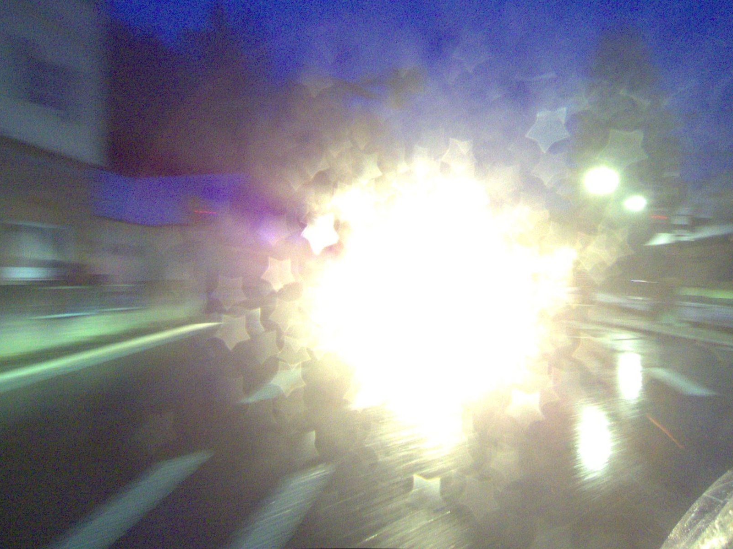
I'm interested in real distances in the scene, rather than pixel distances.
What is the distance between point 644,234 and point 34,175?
4833 cm

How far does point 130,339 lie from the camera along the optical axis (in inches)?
317

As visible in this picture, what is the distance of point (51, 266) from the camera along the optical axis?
11.5 metres

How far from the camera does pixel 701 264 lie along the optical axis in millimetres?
31285

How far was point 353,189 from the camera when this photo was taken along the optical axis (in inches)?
1871

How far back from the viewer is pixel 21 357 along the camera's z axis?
6335 millimetres

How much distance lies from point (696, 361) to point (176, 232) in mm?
24007

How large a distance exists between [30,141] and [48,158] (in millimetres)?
695

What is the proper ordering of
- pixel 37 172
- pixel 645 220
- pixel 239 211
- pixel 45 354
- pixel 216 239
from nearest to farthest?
pixel 45 354
pixel 37 172
pixel 216 239
pixel 239 211
pixel 645 220

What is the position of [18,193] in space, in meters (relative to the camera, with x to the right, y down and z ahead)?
(-7.62, -1.71, 9.69)

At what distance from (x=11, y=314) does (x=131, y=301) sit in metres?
2.57

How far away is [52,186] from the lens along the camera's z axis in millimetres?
10587

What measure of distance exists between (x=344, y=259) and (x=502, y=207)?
19.8 meters

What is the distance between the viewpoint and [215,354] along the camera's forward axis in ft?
82.0

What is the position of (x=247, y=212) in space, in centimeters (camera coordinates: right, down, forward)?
(-760, -383, 2871)

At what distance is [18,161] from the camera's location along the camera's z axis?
9684 mm

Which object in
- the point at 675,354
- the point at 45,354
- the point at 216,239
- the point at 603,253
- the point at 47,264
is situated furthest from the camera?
the point at 603,253

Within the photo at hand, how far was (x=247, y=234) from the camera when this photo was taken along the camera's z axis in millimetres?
28685

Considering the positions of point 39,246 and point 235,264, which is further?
point 235,264

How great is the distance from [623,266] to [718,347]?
42.4m

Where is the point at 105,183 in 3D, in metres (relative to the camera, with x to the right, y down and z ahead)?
(-14.92, -4.99, 25.42)

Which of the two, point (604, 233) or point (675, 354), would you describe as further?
point (604, 233)
